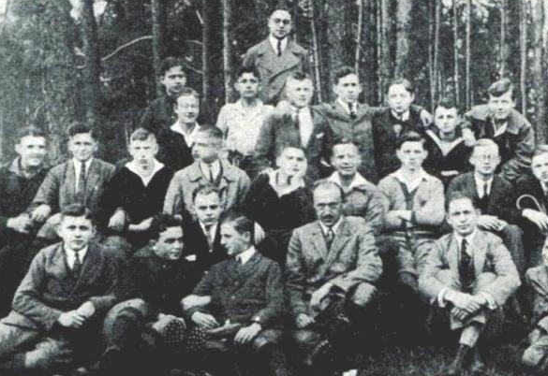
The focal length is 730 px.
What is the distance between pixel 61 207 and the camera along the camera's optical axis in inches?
184

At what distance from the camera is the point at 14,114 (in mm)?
9170

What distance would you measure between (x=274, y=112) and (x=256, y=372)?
191 centimetres

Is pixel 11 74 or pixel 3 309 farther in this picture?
pixel 11 74

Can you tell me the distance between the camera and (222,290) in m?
3.95

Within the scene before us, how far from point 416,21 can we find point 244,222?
979 cm

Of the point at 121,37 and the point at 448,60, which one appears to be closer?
the point at 121,37

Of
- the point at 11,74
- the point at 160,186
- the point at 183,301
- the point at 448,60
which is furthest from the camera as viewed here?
the point at 448,60

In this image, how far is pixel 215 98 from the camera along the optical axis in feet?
33.2

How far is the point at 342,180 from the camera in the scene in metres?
4.65

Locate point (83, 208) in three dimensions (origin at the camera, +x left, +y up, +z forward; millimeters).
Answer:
(1036, -110, 3996)

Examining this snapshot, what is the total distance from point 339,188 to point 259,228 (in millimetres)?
528

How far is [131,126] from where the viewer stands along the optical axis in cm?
989

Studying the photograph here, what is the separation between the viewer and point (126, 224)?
179 inches

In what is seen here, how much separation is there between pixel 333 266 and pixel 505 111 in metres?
1.88

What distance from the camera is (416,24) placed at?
12947mm

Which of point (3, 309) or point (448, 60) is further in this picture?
point (448, 60)

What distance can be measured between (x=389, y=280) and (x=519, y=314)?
2.59 feet

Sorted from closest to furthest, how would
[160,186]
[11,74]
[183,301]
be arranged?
[183,301] < [160,186] < [11,74]

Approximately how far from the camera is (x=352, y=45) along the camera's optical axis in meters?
7.66

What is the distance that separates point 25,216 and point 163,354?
1419 mm

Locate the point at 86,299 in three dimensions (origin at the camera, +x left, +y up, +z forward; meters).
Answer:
(1.01, -0.60, 3.95)

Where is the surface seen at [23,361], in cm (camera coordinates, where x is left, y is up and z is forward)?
(132, -92, 387)
